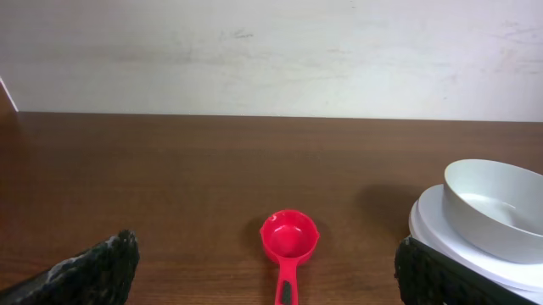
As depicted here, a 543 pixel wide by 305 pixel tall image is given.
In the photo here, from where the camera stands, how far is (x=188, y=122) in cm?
57.8

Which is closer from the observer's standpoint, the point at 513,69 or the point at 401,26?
the point at 401,26

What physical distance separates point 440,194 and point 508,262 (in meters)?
0.094

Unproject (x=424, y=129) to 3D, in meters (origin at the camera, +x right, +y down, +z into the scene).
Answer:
(0.326, -0.051, 0.585)

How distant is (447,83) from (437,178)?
27.5cm

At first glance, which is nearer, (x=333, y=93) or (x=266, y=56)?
(x=266, y=56)

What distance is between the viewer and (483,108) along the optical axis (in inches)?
24.35

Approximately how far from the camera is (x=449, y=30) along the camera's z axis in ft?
1.762

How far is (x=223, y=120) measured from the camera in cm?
59.2

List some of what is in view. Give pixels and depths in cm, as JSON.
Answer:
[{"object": "bowl", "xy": [497, 207], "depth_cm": 30.7}, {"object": "scale", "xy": [441, 237], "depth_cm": 27.6}]

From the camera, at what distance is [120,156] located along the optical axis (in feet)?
1.490

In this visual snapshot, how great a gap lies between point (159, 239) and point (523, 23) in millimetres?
743

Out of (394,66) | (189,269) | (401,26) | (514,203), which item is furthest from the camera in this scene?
(394,66)

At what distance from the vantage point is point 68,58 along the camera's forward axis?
55.7cm

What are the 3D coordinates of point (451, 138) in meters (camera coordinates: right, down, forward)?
(0.364, -0.030, 0.553)

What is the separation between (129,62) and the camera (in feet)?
1.838

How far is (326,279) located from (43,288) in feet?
0.839

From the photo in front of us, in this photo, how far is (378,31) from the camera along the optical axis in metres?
0.537
